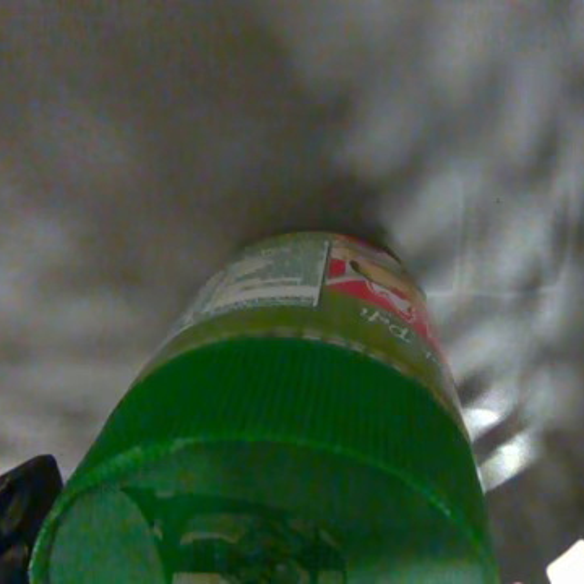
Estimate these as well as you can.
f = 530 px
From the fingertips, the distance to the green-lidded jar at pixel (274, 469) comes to 1.4in.
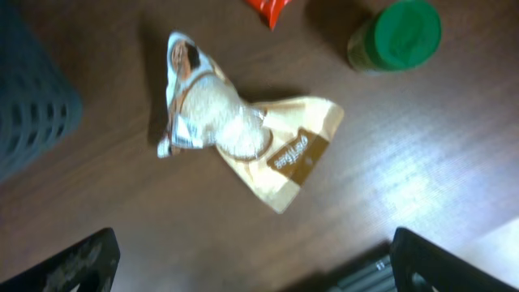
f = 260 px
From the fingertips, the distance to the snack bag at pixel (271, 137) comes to 8.7in.
